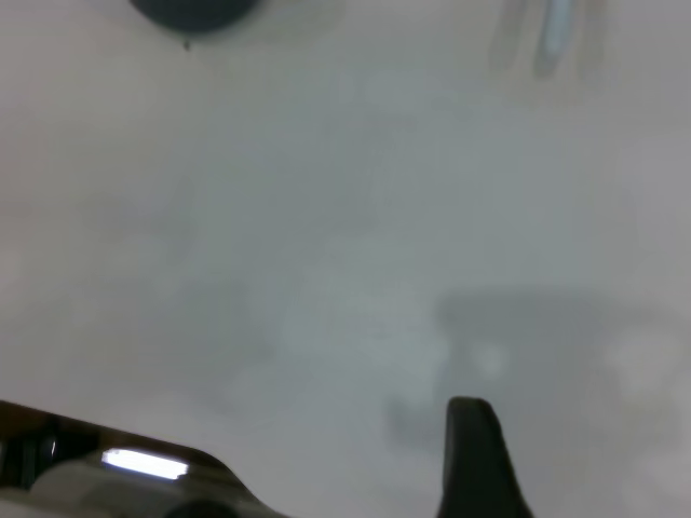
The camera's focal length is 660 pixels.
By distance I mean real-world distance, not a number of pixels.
Euclidean the spot at (371, 294)–the spot at (397, 168)	3.1 in
the spot at (85, 297) distance from viewpoint	16.3 in
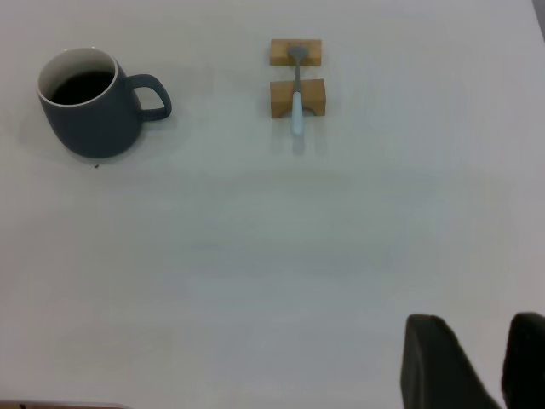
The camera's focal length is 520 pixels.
Euclidean the spot at (58, 63)–the spot at (446, 164)	16.4 in
the spot at (323, 218) distance from viewpoint	20.7 in
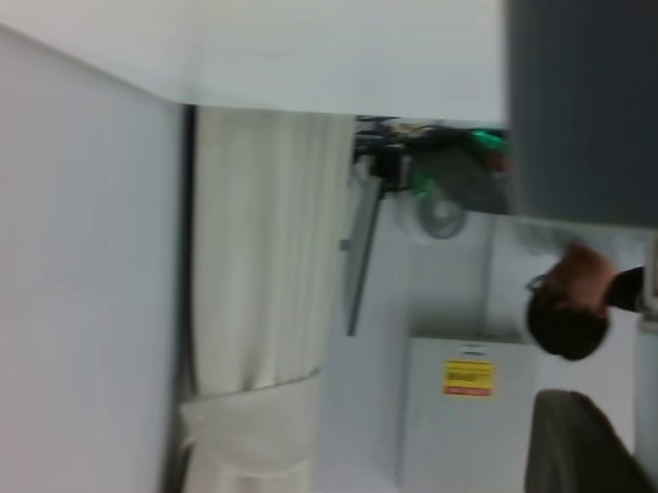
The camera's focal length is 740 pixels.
Euclidean the spot at (156, 126)–the spot at (420, 39)	17.0 in
the spot at (519, 361) distance from viewpoint	141.7 in
